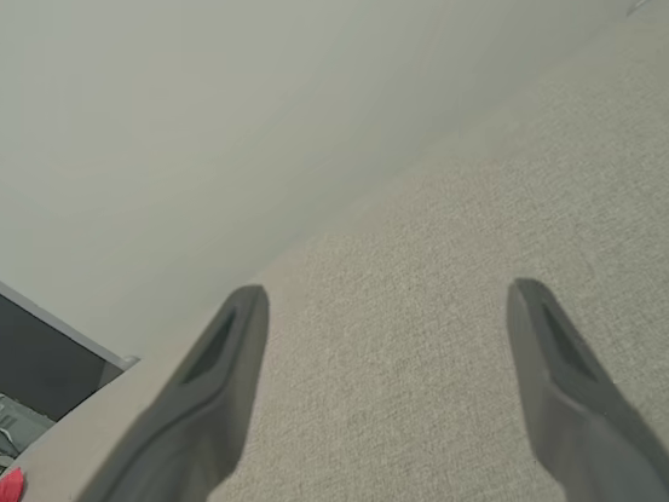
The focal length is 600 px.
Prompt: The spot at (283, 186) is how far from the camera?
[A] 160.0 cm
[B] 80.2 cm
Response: [B]

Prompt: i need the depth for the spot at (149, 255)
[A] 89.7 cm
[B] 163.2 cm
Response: [A]

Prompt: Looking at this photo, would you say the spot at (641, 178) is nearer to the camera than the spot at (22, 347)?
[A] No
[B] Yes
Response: [B]

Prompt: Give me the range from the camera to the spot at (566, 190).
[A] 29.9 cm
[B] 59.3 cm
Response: [A]

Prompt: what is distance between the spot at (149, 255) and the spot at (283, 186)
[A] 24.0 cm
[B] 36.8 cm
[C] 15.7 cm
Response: [A]

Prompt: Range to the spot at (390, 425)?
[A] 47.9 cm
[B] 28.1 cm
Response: [B]

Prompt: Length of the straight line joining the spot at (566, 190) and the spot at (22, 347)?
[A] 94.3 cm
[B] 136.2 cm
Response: [B]

